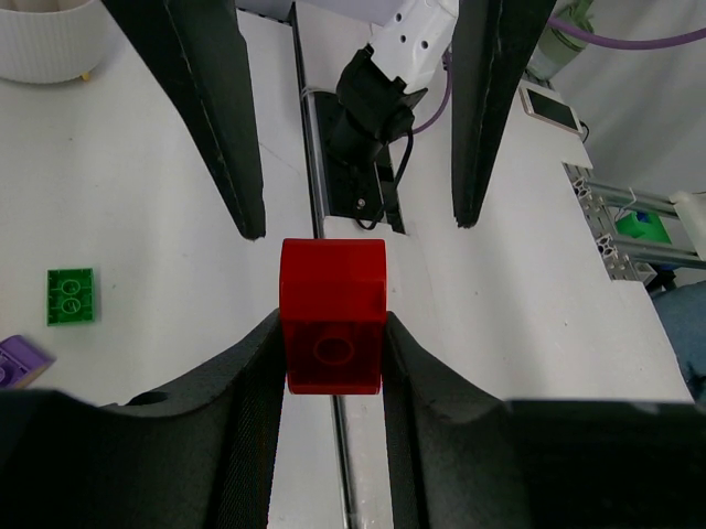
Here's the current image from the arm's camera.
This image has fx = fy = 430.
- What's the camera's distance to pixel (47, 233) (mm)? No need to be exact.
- 373 mm
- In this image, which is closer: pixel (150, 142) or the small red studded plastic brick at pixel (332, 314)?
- the small red studded plastic brick at pixel (332, 314)
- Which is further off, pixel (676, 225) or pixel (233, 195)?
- pixel (676, 225)
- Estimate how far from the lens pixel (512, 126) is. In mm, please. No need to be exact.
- 779 mm
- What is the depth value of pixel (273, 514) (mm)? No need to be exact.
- 352 mm
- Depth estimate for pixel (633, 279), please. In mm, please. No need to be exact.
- 720 mm
